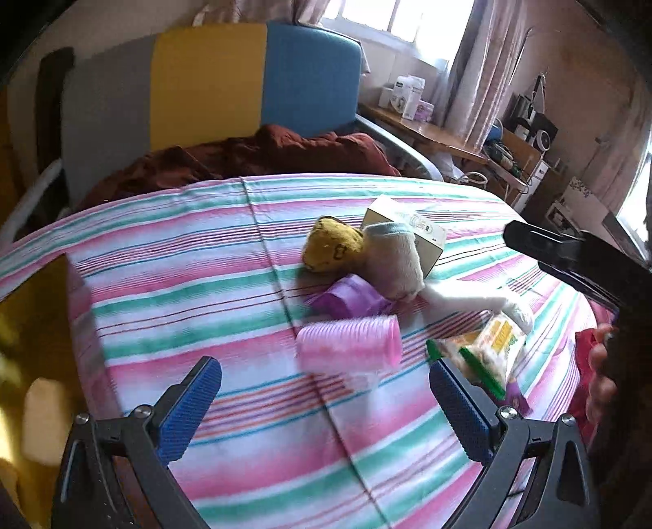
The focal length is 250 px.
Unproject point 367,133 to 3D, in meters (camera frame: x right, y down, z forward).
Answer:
(0.159, -0.553, 0.784)

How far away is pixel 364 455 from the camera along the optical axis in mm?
144

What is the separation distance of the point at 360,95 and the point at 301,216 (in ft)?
3.782

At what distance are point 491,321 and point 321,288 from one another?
0.176 m

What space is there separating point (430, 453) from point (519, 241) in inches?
6.50

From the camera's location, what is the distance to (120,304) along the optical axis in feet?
0.568

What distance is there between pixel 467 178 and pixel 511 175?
25.85 inches

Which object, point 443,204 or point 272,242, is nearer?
point 272,242

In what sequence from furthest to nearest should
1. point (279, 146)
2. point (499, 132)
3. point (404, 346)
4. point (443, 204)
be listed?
point (499, 132)
point (279, 146)
point (443, 204)
point (404, 346)

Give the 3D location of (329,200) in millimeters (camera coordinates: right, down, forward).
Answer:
(7, -120, 342)

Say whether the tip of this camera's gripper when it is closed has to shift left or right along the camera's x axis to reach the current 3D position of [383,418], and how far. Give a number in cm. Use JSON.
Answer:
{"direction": "right", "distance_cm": 4.5}

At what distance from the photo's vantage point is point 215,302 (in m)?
0.201

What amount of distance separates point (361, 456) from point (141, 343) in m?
0.190

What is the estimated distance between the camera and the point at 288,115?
70.3 centimetres

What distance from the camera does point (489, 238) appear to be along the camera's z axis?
0.401 m

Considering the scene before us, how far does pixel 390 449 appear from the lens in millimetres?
150

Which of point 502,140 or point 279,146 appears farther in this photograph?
point 502,140

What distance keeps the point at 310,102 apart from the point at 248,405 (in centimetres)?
90.2

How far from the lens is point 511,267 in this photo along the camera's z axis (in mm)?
359

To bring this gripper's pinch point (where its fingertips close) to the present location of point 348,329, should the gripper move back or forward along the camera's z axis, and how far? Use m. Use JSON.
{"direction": "forward", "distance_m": 0.023}

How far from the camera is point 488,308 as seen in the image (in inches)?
8.78

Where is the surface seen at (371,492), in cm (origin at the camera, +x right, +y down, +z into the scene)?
(3.2, 14.3, 12.6)

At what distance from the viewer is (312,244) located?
0.226m

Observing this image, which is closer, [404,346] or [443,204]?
[404,346]

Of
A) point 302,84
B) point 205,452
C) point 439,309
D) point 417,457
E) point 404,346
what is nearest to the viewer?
point 205,452

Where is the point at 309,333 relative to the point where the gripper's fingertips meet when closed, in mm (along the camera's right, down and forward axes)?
(-10, -3, 29)

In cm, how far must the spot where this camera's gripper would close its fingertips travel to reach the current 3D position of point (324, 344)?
2.1
